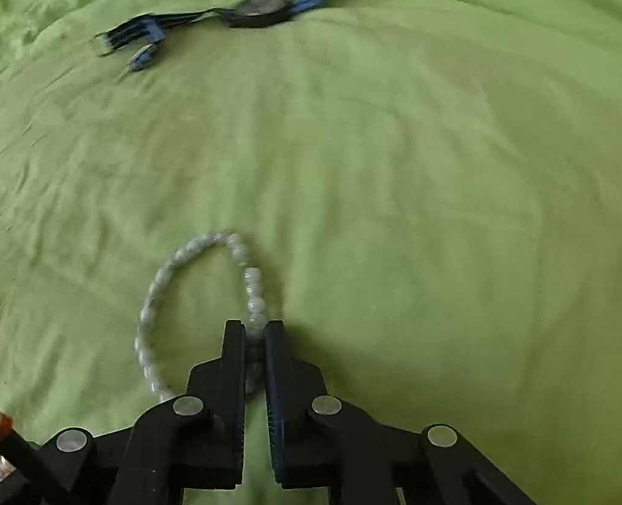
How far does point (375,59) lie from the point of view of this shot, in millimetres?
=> 176 mm.
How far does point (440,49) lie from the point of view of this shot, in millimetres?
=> 172 mm.
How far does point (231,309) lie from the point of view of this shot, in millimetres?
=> 123 mm.
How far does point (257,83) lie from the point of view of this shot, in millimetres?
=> 182 mm.
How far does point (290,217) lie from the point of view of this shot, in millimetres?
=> 138 mm.
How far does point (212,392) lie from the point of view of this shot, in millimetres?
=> 84 mm.
